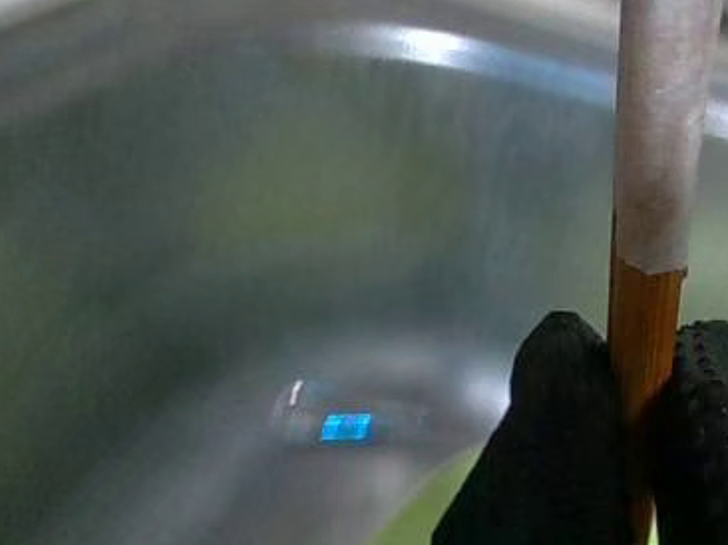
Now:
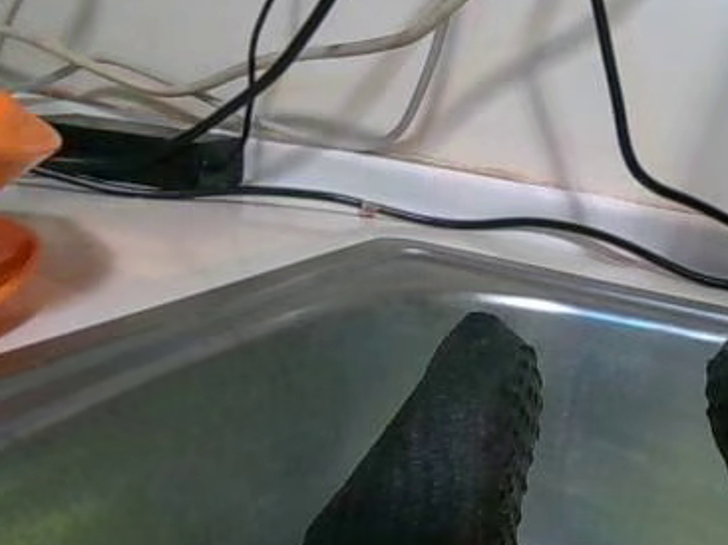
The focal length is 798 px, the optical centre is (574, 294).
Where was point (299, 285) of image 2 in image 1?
[100, 17]
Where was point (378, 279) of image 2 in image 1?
[224, 4]
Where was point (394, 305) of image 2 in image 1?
[246, 46]
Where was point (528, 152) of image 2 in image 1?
out of view
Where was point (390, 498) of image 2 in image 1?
on the gripper
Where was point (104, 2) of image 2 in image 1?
out of view
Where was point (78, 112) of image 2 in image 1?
out of view
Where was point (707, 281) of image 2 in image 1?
hidden
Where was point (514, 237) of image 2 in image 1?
out of view
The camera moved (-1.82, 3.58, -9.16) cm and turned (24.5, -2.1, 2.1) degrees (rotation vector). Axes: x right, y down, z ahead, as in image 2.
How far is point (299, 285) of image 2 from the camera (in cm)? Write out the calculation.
In image 1: (100, 17)
Lens distortion: small
Without the rotation = (100, 17) rotated by (-24.5, 2.1, -2.1) degrees = (157, 386)
Parallax in x = 157 - 299 = -142 px
Pixels from centre = 157 - 574 = -417 px
Depth = (focal length · move right - pixels from centre · move ahead) / parallax = (798 · (-1.82) - (-417) · (-9.16)) / (-142) = (-1452.36 - 3819.72) / (-142) = -5272.08 / (-142) = 37.1 cm
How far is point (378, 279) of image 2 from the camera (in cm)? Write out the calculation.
In image 1: (224, 4)
Lens distortion: small
Without the rotation = (224, 4) rotated by (-24.5, 2.1, -2.1) degrees = (273, 370)
Parallax in x = 273 - 378 = -105 px
Pixels from centre = 273 - 574 = -301 px
Depth = (focal length · move right - pixels from centre · move ahead) / parallax = (798 · (-1.82) - (-301) · (-9.16)) / (-105) = (-1452.36 - 2757.16) / (-105) = -4209.52 / (-105) = 40.1 cm
